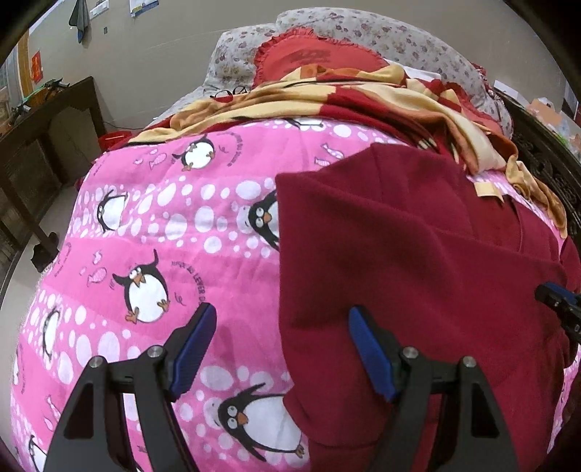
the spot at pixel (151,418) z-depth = 4.0 cm
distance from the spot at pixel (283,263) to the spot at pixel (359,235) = 4.5 cm
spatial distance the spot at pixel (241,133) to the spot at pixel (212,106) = 17.4 cm
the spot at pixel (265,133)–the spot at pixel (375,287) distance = 16.6 cm
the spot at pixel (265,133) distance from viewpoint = 19.2 cm
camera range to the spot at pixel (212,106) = 29.5 cm
